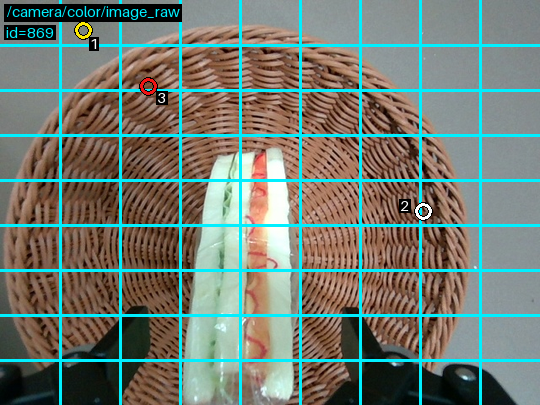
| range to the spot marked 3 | 8 inches |
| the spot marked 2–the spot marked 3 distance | 8 inches |
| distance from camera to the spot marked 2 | 9 inches |
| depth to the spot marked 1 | 9 inches |
